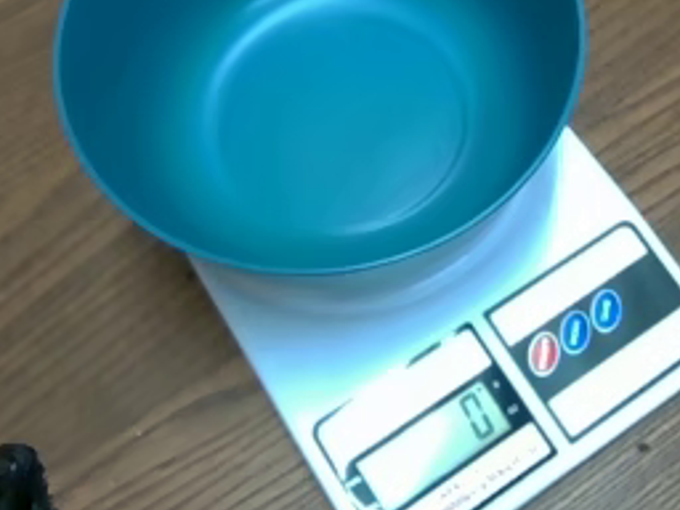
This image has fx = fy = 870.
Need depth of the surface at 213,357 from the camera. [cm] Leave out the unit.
34.7
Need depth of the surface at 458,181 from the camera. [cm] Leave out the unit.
31.6
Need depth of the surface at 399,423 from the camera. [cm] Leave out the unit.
30.8
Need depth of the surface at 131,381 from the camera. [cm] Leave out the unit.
34.8
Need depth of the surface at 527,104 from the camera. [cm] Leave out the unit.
30.3
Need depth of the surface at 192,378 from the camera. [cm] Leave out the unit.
34.5
